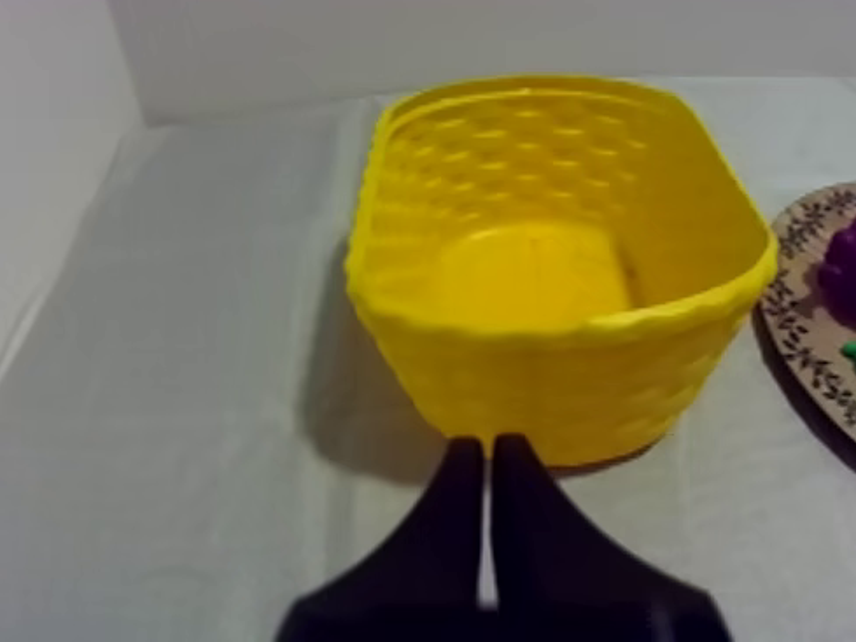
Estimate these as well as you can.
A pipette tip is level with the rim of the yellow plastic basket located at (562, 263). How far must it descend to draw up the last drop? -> 111 mm
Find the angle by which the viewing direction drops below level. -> 44°
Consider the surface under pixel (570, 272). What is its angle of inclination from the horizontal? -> 1°
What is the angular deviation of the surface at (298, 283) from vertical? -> 90°
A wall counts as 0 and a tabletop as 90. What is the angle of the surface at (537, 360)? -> 1°
